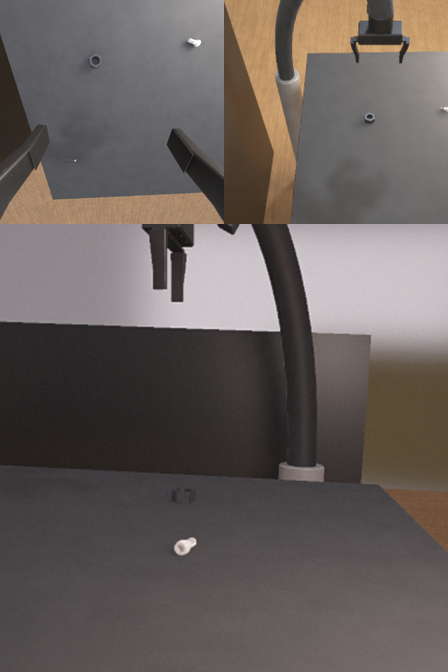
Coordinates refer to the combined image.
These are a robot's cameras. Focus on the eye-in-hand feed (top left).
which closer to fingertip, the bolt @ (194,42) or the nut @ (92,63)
nut
